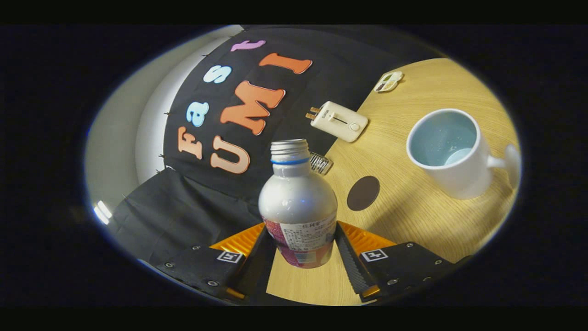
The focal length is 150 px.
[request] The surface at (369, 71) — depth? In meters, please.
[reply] I'd estimate 0.550 meters.
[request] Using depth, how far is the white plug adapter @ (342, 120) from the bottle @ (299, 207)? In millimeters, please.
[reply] ~454 millimeters
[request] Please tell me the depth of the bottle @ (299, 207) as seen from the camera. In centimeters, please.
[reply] Close to 9.7 centimeters.
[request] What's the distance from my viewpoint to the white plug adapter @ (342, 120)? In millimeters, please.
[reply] It's roughly 462 millimeters from the lens.
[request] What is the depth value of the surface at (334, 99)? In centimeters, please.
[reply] The depth is 69.4 centimeters.
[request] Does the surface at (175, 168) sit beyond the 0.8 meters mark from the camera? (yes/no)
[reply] yes
